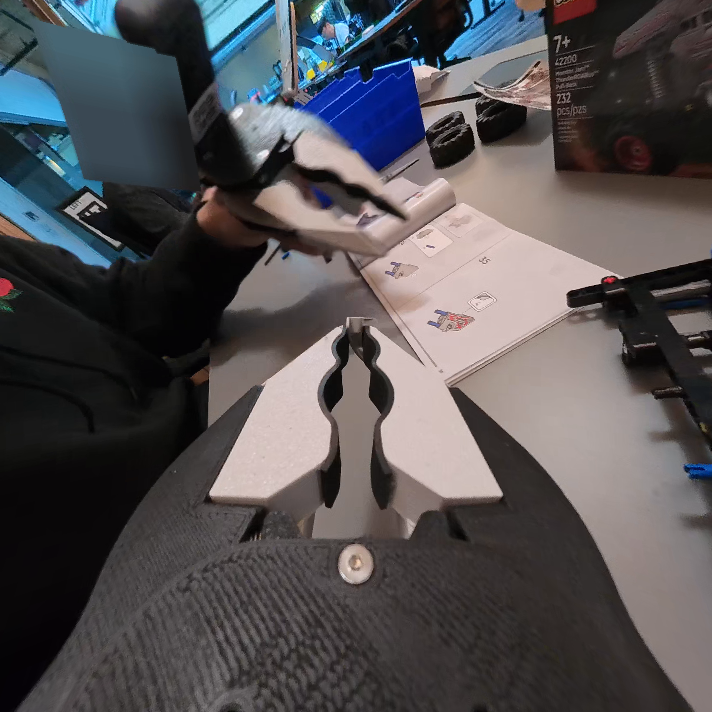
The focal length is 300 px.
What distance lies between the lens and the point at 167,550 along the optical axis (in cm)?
5.5

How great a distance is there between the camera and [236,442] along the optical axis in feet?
0.247

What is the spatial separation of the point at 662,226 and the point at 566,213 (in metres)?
0.063

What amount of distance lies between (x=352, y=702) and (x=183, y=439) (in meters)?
0.321

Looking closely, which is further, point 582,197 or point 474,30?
point 474,30

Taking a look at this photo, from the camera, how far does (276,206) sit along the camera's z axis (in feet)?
0.712

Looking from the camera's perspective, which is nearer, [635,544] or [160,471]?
[635,544]

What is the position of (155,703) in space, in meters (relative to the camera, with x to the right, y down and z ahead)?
(-0.025, 0.043, 0.037)

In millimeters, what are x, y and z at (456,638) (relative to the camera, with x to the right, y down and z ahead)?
(14, 40, 42)

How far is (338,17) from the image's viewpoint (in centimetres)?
389.4

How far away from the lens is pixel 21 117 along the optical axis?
3830mm

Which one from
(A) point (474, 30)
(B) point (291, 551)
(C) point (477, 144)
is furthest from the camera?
(A) point (474, 30)

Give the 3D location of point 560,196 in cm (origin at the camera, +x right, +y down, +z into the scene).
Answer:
(17.3, -13.5, 25.3)

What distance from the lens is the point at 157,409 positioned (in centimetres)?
31.5

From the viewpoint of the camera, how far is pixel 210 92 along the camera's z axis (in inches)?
7.94

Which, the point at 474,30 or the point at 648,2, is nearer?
the point at 648,2

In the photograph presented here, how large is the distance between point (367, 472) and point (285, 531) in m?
0.138

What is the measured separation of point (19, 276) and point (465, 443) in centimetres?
43.6

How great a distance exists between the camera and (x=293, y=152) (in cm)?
23.1

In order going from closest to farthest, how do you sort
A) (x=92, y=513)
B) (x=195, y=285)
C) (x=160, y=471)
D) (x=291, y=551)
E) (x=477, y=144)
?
1. (x=291, y=551)
2. (x=92, y=513)
3. (x=160, y=471)
4. (x=195, y=285)
5. (x=477, y=144)

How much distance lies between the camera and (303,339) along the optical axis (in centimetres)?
31.8

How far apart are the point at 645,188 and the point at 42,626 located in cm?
50.1

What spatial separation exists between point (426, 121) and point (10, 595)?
0.782 meters
